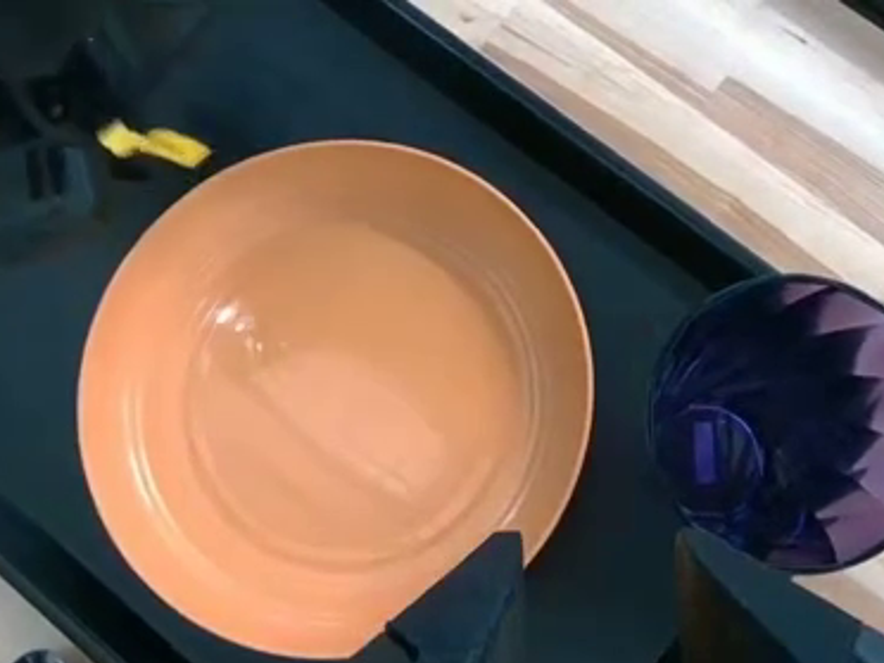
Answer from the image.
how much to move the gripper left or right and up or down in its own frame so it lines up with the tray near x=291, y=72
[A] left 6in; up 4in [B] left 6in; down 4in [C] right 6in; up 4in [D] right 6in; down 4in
[A] left 6in; up 4in

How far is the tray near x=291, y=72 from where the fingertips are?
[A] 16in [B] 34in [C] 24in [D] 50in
[A] 16in

